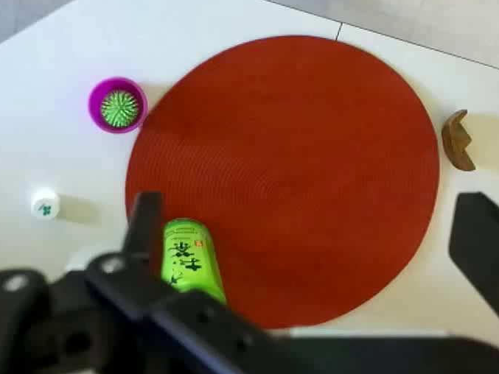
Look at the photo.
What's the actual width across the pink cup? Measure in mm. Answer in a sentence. For the pink cup, the width is 60 millimeters.
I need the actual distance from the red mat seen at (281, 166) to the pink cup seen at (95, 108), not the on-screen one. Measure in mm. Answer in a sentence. The segment joining the red mat and the pink cup has a length of 216 millimeters.
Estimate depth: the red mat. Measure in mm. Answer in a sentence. The estimated depth of the red mat from the camera is 612 millimeters.
